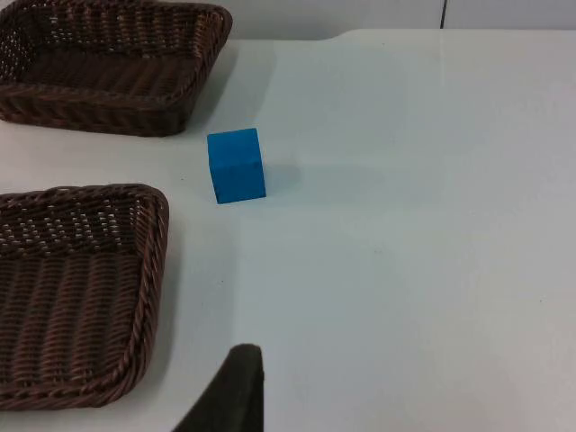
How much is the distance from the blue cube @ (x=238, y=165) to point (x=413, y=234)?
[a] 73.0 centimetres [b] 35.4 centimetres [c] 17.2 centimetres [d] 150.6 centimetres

[c]

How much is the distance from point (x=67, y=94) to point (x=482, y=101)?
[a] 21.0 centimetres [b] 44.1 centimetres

[b]

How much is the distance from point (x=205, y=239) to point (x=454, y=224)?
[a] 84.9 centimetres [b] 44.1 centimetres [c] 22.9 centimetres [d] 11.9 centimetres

[c]

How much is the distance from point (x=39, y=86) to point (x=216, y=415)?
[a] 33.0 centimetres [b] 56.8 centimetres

[b]

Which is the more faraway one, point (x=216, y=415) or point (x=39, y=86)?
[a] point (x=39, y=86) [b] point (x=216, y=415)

[a]

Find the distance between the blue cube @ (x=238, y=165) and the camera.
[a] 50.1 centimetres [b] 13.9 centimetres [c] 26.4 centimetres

[a]

